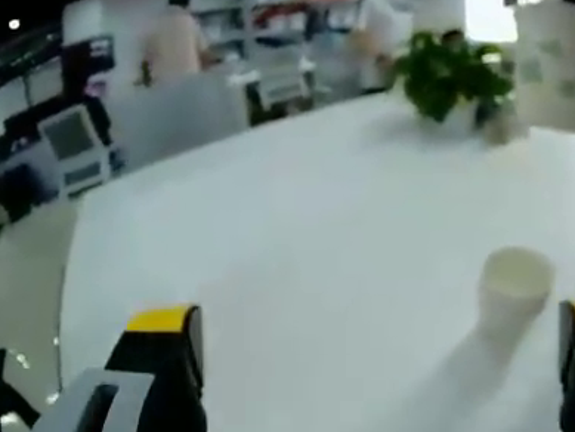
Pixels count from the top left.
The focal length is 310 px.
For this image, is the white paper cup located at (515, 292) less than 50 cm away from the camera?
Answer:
Yes
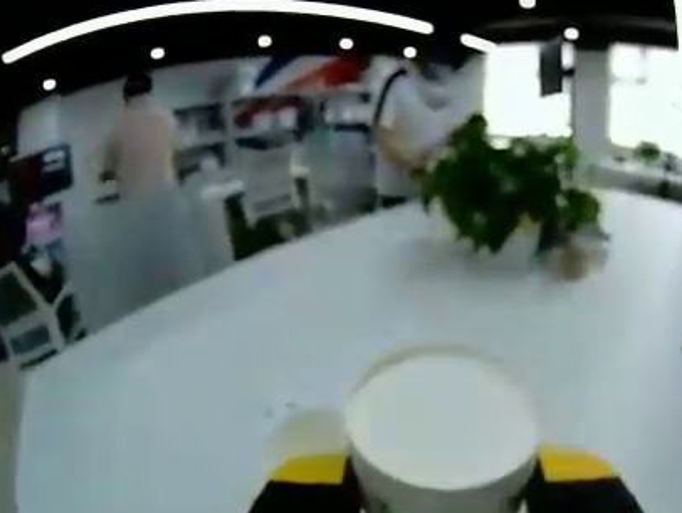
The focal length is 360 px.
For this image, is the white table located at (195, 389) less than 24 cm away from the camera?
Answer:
No
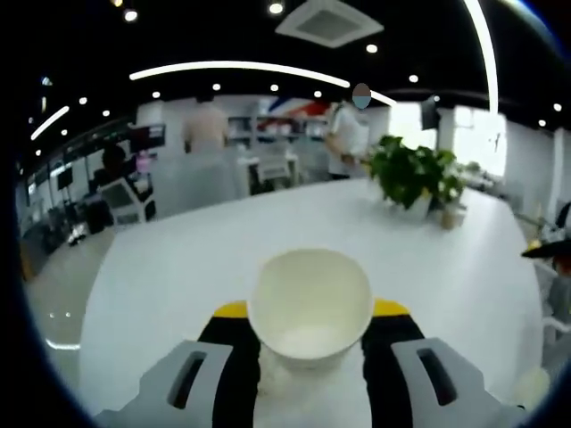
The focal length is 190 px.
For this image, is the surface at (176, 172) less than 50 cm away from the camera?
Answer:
No
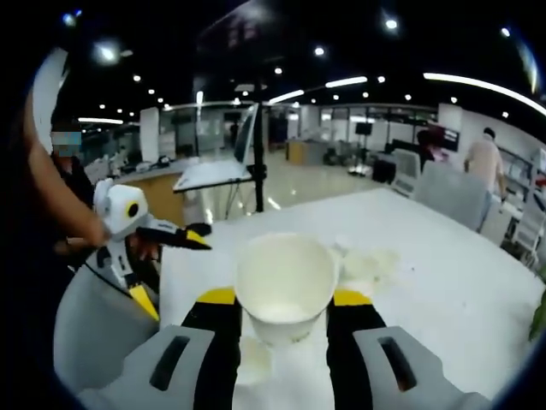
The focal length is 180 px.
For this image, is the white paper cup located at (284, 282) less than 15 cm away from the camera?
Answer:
Yes
